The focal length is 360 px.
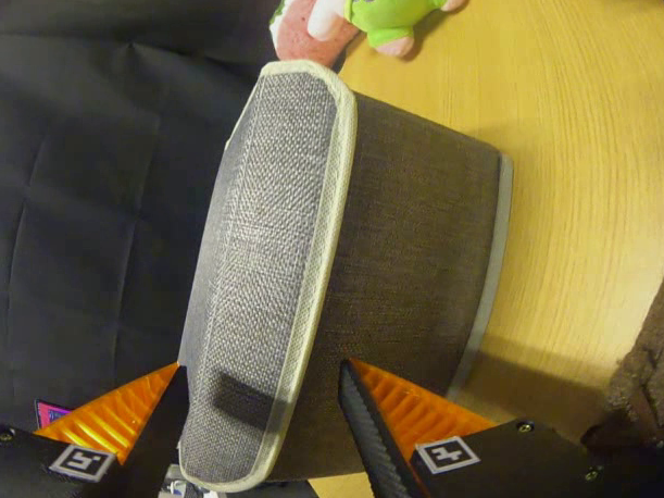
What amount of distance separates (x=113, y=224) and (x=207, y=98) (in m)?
0.500

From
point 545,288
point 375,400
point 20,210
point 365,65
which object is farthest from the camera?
point 20,210

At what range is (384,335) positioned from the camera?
0.169m

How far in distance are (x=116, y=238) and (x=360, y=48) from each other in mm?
816

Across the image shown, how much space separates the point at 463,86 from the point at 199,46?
81.3 cm

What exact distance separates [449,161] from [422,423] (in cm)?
14.8

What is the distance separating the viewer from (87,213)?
2.666 ft

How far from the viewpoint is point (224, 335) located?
148 mm

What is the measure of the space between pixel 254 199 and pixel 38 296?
102.7cm

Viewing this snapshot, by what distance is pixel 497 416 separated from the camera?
18.3 cm

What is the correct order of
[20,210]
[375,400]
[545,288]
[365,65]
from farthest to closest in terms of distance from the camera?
[20,210], [365,65], [545,288], [375,400]

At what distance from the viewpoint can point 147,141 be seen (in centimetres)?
86.0

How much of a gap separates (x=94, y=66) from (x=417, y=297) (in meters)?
1.137

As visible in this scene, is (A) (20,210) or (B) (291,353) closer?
(B) (291,353)

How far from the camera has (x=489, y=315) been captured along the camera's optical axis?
0.712ft

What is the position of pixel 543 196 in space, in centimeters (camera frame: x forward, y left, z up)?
(19.1, -13.3, 3.4)

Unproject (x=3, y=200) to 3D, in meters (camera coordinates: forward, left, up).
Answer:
(0.697, 0.935, 0.147)

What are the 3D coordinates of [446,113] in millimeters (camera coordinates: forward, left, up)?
(292, -109, 137)

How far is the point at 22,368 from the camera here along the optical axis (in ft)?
2.444

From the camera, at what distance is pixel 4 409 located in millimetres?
709

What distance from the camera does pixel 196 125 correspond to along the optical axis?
90.6 centimetres

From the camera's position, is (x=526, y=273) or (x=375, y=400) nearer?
(x=375, y=400)

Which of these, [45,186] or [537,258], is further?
[45,186]
